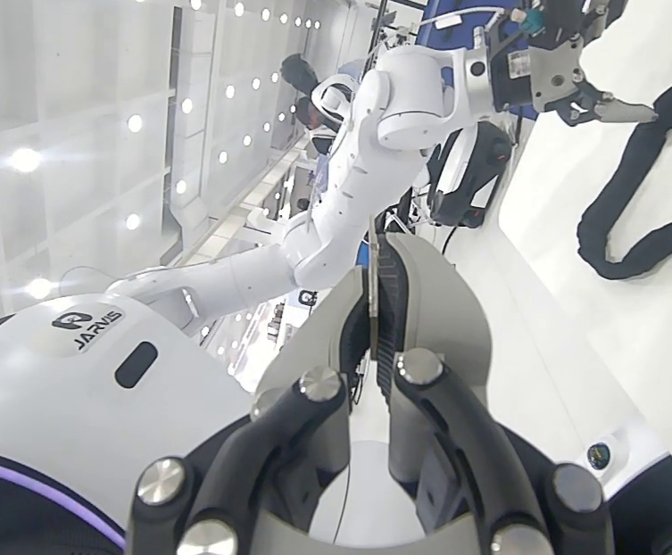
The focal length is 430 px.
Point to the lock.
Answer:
(668,171)

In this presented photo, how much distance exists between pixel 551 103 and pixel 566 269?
0.759 ft

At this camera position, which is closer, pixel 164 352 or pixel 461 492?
pixel 461 492

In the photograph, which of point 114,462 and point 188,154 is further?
point 188,154

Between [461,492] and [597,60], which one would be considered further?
[597,60]

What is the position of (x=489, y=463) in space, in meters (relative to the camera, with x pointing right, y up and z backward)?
(0.025, -0.030, -0.069)

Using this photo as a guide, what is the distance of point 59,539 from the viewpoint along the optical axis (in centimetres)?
38.0

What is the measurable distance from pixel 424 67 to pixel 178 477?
18.50 inches

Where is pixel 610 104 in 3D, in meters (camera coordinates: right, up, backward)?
(0.269, 0.168, -0.391)

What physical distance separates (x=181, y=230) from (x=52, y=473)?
20.054ft

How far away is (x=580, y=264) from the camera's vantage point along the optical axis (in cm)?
52.0

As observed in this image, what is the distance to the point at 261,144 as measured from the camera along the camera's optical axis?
22.828 feet

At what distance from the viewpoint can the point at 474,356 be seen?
97 mm

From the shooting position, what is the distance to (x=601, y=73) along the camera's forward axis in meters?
0.592

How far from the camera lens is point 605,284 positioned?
46.7cm

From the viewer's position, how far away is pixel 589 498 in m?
0.066

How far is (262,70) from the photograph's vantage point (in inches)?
257.68

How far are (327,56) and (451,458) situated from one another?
7.624 meters

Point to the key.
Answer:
(374,299)
